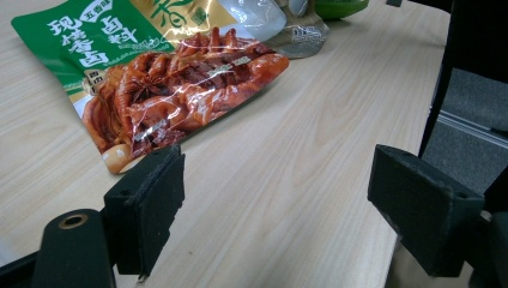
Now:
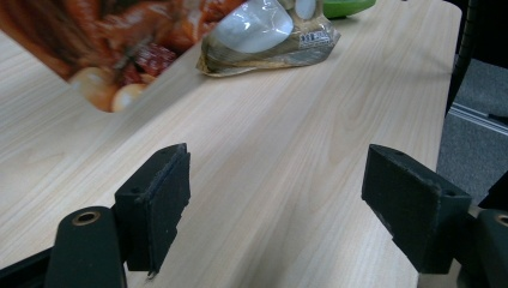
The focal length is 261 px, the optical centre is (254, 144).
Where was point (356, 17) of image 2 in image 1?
[350, 19]
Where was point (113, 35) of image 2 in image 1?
moved
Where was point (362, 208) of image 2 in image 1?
[344, 187]
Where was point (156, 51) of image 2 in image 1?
moved
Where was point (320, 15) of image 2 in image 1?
[312, 12]
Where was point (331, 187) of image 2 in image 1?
[315, 165]
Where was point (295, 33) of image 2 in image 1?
[288, 27]
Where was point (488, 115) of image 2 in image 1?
[490, 129]
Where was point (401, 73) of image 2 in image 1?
[391, 69]
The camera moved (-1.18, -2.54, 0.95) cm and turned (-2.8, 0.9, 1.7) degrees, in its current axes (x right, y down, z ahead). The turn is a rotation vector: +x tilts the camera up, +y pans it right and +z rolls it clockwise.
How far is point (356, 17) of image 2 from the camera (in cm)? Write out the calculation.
In image 1: (350, 19)
Lens distortion: small
Corrected for the turn = (350, 19) rotated by (2.8, -0.9, -1.7) degrees = (344, 1)
Disparity in y = 1 - 17 = -16 px
Pixels from centre = 1 - 144 = -143 px
Depth = (focal length · move down - pixels from centre · move ahead) / disparity = (261 · (-2.54) - (-143) · 0.95) / (-16) = (-662.94 - (-135.85)) / (-16) = -527.09 / (-16) = 32.9 cm
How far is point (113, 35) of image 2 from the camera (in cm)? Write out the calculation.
In image 1: it moved, so can't triangulate
Estimated depth ≈ 16.1 cm
